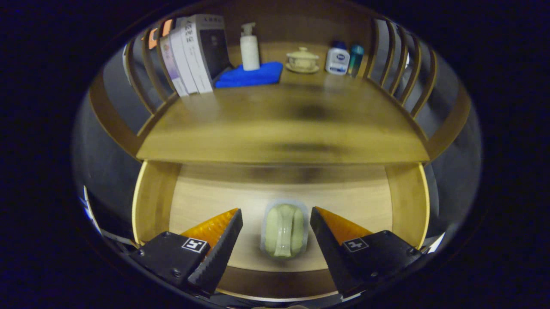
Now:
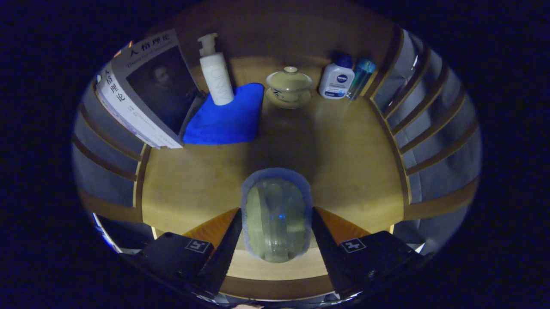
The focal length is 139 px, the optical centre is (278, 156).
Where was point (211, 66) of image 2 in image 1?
[248, 42]
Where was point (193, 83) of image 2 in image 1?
[228, 58]
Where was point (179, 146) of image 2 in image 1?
[210, 90]
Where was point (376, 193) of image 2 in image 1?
[388, 125]
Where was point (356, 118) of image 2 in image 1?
[357, 84]
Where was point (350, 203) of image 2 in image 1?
[367, 124]
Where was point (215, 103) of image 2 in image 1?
[245, 69]
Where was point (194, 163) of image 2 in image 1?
[221, 97]
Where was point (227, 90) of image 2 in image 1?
[256, 60]
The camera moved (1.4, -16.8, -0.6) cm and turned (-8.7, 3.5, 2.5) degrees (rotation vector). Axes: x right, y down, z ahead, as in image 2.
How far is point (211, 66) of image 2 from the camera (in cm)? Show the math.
In image 1: (248, 42)
Lens distortion: too large to triangulate
Depth ≈ 15.4 cm
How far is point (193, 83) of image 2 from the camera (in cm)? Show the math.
In image 1: (228, 58)
Lens distortion: too large to triangulate
Depth ≈ 21.6 cm
